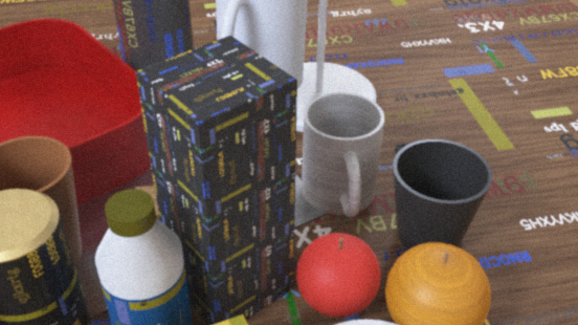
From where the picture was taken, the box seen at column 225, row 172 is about 41.0 centimeters away.
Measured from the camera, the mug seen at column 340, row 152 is 55.9 centimeters away.
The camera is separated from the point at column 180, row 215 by 45.9 centimeters.
